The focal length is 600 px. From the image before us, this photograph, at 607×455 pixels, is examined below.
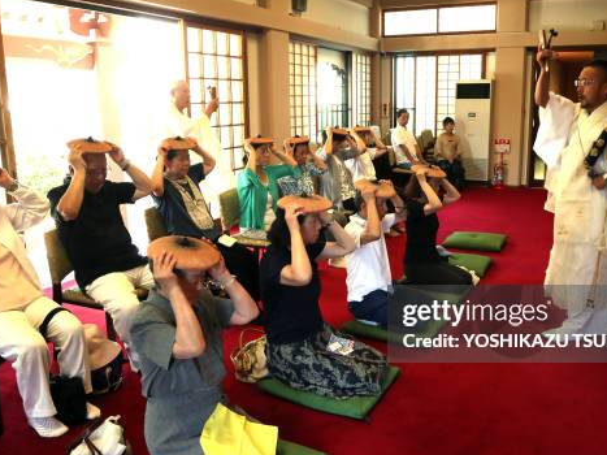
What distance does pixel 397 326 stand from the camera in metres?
3.58

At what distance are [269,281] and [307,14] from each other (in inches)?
234

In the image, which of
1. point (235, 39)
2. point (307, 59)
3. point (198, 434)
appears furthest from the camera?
point (307, 59)

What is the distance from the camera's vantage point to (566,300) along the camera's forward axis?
11.2ft

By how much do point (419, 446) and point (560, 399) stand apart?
862mm

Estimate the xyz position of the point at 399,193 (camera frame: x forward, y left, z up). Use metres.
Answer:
(4.33, -0.70, 0.25)

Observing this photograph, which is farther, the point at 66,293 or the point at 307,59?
the point at 307,59

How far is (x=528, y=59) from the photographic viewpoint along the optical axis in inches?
361

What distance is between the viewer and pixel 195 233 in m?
3.76

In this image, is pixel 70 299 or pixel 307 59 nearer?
pixel 70 299

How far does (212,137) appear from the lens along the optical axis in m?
5.43

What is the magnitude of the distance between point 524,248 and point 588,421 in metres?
3.15

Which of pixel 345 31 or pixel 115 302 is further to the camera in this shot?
pixel 345 31

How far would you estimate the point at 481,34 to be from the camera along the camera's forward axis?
9247 millimetres

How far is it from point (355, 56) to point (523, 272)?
18.8ft

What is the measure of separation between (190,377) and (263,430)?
15.4 inches

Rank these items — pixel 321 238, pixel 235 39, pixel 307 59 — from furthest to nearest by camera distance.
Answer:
pixel 307 59 > pixel 235 39 > pixel 321 238

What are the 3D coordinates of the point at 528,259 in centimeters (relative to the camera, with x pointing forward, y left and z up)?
(529, -200, -28)

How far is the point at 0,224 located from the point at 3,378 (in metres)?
0.90

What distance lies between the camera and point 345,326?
3699 millimetres

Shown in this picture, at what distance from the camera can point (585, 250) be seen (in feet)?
10.8

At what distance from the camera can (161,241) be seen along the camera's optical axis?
202 cm

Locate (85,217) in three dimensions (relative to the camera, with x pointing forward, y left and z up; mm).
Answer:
(3162, 1139, 50)
